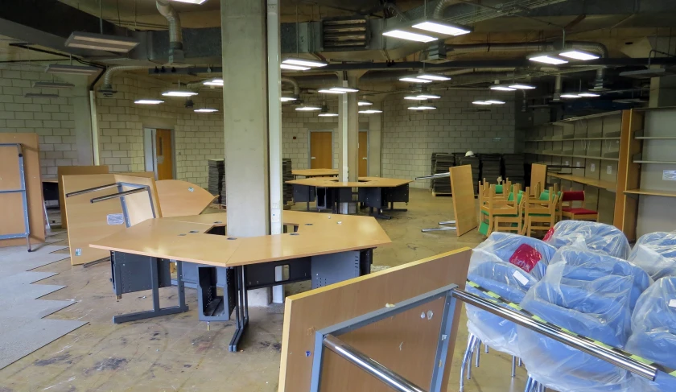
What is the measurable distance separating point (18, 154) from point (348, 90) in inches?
197

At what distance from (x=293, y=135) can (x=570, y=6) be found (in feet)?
35.1

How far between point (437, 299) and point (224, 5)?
3.38m

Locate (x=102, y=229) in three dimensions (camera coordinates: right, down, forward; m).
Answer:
(-3.16, 0.45, 5.95)

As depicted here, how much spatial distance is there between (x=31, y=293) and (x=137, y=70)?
771cm

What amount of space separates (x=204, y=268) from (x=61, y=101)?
8.61 m

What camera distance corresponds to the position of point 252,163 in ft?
13.3

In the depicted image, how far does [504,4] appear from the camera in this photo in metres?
4.66

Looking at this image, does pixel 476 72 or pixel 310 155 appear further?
pixel 310 155

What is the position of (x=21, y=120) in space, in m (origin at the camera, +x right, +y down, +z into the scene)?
(-6.84, -1.63, 9.58)

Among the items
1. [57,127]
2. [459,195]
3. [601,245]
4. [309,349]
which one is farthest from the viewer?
[57,127]

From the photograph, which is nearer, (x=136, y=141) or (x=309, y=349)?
(x=309, y=349)

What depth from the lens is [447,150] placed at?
14.0 meters

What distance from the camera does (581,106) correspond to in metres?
13.5

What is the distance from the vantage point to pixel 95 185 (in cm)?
569

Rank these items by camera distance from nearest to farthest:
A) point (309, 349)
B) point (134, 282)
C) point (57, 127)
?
point (309, 349) → point (134, 282) → point (57, 127)

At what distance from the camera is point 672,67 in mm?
7086

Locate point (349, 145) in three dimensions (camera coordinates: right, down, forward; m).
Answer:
(0.25, -1.07, 9.38)

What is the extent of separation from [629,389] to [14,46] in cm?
979

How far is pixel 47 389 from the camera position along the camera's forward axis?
2914mm

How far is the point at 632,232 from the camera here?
693cm

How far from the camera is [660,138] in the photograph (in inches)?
249

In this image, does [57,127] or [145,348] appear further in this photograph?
[57,127]
